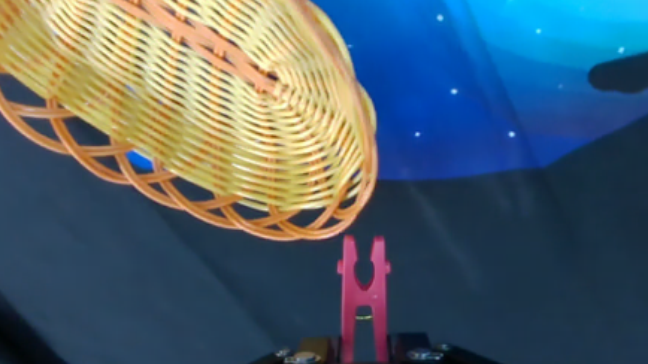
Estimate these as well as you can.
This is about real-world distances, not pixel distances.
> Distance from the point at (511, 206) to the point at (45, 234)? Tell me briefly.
Close to 0.318 m.
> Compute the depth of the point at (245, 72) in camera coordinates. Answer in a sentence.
The depth is 0.292 m.
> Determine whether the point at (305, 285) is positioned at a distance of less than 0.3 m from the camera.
nope
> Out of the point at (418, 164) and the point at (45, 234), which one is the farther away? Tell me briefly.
Looks like the point at (45, 234).
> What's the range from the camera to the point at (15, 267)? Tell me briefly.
Estimated at 0.520 m.
